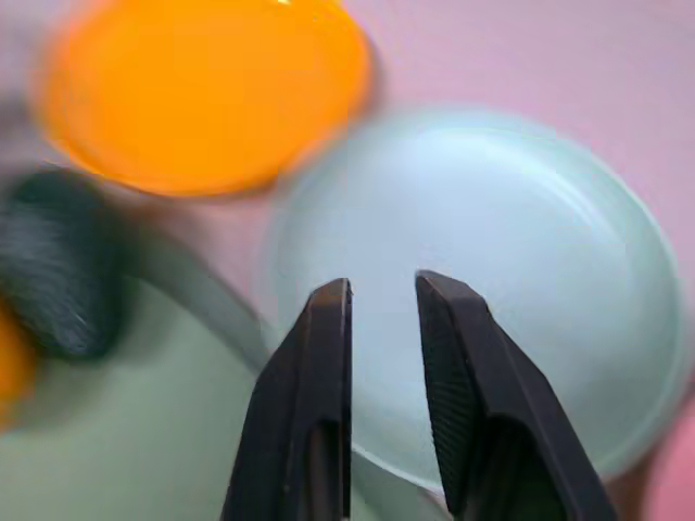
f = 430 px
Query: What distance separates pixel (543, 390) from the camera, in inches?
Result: 2.5 in
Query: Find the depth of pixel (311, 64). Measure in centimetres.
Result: 28.2 cm
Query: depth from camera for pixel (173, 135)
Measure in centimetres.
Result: 25.8 cm
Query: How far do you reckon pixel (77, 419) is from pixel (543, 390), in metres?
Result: 0.189 m
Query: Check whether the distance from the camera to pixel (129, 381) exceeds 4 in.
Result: yep
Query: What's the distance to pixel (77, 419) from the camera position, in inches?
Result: 7.1 in
